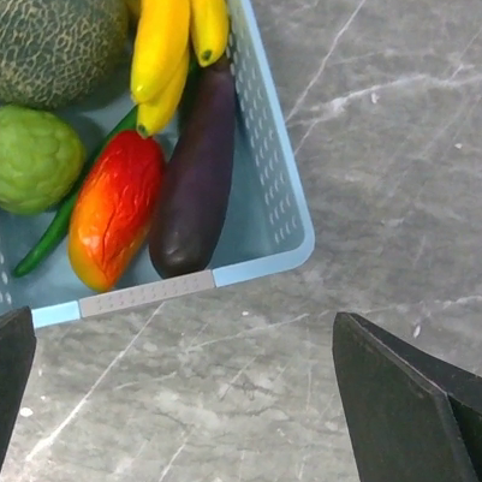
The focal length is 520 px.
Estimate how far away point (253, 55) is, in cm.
33.8
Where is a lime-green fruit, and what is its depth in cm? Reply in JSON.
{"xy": [25, 158], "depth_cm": 32.6}
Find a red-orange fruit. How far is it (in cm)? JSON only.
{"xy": [114, 204], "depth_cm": 34.7}
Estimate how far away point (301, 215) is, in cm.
31.4
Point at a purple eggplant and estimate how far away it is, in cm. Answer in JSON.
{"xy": [198, 174], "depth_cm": 34.0}
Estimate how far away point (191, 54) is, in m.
0.375
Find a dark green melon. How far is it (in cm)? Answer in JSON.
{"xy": [34, 31], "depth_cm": 30.5}
